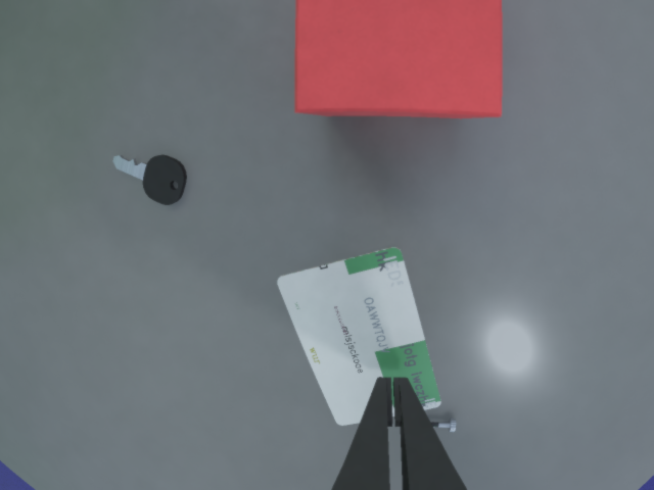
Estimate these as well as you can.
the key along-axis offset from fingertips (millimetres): 11
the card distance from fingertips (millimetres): 27
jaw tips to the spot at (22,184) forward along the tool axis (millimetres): 16
